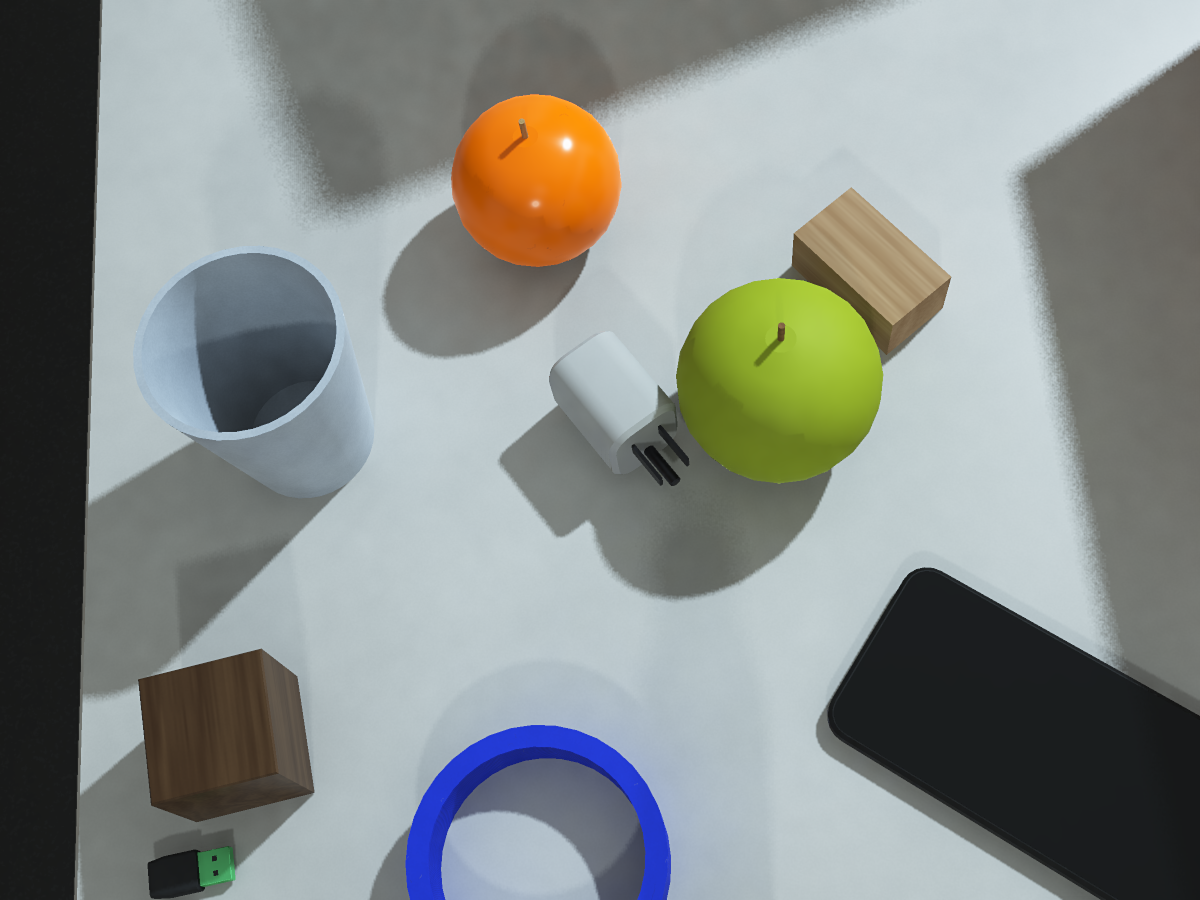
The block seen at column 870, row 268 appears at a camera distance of 56 cm.
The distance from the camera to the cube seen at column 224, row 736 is 49 cm.
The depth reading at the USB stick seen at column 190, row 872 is 51 cm.
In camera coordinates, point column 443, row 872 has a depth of 51 cm.
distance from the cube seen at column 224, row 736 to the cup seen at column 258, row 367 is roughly 15 cm
